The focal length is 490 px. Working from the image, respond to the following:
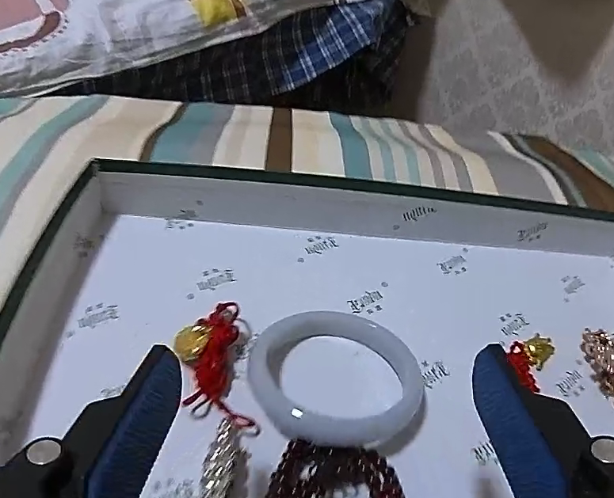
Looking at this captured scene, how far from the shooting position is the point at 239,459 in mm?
166

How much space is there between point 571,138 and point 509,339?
743 millimetres

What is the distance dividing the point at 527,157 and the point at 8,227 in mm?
382

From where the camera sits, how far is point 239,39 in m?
0.672

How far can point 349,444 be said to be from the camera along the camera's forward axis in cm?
16.5

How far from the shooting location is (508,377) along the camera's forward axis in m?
0.098

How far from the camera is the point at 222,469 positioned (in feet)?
0.517

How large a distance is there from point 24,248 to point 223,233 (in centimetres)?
11.2

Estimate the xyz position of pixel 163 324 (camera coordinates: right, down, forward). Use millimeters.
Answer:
(-64, 34, 211)

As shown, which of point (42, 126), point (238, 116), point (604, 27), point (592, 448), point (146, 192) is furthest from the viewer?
point (604, 27)

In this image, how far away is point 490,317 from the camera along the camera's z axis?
235mm

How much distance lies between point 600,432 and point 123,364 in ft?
0.709

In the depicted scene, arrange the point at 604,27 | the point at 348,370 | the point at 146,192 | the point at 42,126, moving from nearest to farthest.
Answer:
1. the point at 348,370
2. the point at 146,192
3. the point at 42,126
4. the point at 604,27

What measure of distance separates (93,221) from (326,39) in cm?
60.7

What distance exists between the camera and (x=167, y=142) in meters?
0.314

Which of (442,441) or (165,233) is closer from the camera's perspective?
(442,441)

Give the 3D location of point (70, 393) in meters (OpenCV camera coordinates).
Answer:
(-0.098, 0.060, 0.178)

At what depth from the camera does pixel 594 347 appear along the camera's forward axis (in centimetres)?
21.7

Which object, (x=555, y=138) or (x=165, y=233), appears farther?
(x=555, y=138)

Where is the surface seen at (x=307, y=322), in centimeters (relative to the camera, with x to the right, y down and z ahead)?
(0.0, 3.2, 21.2)

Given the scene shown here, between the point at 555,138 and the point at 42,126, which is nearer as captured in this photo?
the point at 42,126

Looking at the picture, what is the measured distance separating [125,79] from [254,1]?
0.225m

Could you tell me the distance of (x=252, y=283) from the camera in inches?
9.28
